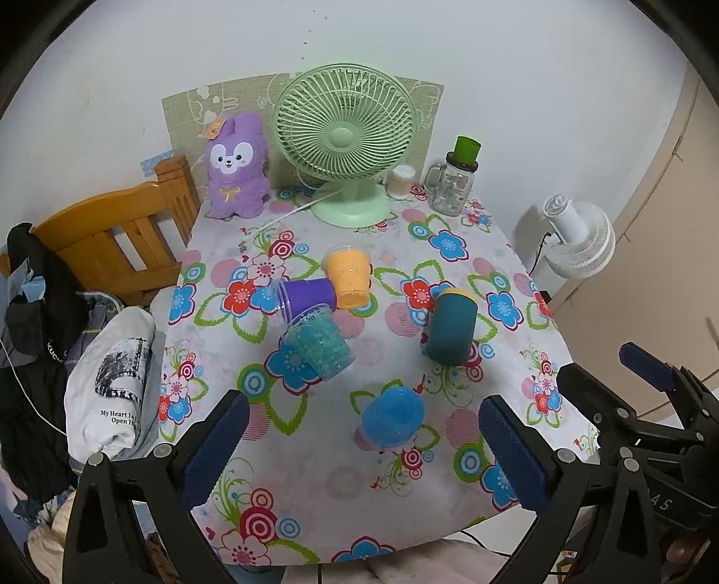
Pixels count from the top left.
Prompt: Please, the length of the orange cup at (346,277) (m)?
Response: Roughly 0.092m.

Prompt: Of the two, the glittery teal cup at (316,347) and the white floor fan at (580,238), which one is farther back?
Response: I think the white floor fan.

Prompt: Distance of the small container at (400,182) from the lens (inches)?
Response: It's 22.5in away.

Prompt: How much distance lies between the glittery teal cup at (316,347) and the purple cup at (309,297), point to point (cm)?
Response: Best guess: 7.3cm.

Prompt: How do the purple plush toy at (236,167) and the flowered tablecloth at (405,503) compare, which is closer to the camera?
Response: The closer one is the flowered tablecloth.

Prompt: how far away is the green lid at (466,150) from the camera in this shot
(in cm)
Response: I'd say 46.4cm.

